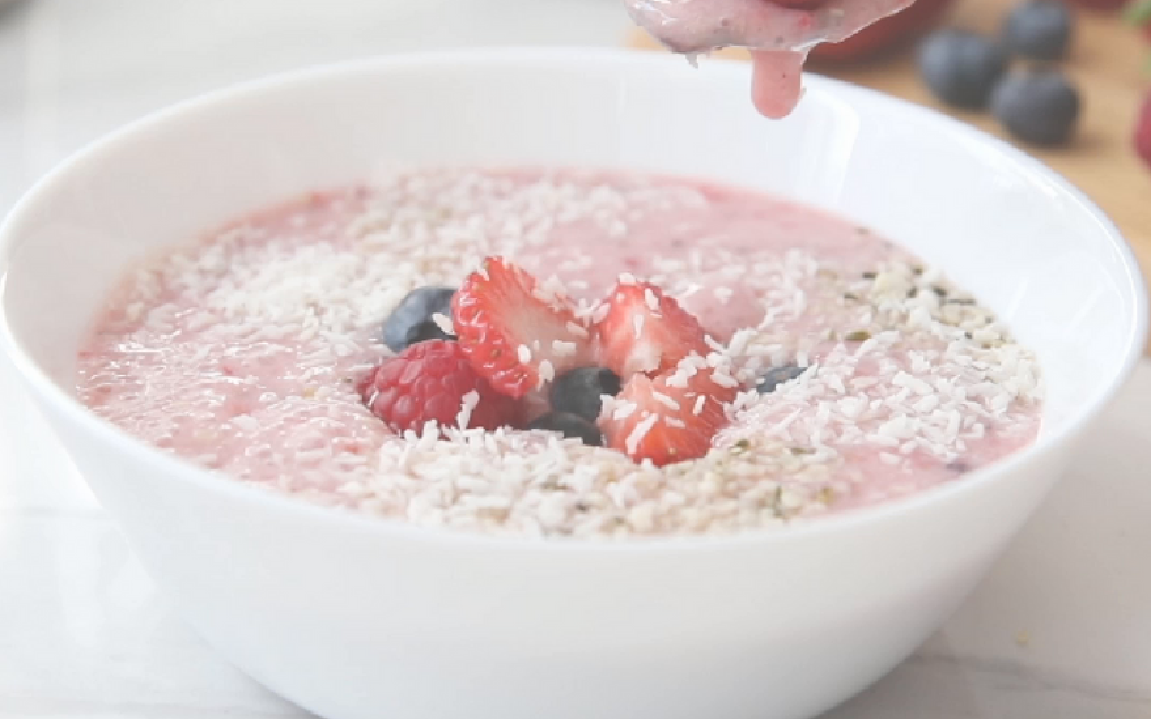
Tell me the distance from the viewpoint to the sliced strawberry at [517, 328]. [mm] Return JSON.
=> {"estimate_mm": 293}
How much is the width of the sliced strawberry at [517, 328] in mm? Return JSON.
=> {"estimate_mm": 17}
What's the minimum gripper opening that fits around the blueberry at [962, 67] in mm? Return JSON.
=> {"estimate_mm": 14}
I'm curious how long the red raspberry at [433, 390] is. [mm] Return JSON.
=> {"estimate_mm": 19}
